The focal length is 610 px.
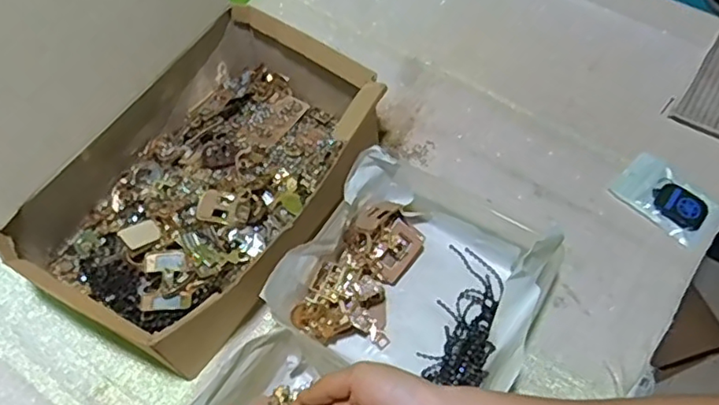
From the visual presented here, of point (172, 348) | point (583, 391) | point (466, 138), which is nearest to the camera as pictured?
point (172, 348)

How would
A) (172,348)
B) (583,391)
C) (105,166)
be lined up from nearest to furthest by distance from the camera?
(172,348)
(583,391)
(105,166)

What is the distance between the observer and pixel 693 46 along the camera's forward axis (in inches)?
27.59

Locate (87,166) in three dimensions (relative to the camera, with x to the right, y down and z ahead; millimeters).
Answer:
(-259, -34, 572)

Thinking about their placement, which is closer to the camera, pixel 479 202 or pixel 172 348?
pixel 172 348

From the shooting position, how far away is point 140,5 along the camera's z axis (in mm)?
572

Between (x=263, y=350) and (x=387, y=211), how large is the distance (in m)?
0.178

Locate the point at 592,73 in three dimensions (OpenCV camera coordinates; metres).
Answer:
(0.272, -0.150, 0.714)

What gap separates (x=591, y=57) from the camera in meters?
0.721

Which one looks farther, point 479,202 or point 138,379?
point 479,202

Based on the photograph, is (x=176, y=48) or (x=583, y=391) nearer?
(x=583, y=391)

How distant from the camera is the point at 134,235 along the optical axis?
1.817 feet

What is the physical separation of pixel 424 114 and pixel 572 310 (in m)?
0.264

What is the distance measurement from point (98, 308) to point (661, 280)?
0.507 m

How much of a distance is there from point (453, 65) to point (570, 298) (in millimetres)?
301

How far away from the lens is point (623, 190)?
0.628 m

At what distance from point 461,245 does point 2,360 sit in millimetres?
452

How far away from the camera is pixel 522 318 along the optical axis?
0.515 m

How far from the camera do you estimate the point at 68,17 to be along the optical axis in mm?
532

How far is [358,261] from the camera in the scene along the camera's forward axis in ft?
1.855

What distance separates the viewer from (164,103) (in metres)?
0.642

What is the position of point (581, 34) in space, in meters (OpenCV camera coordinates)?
(0.266, -0.201, 0.732)

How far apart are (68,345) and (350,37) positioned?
463 mm
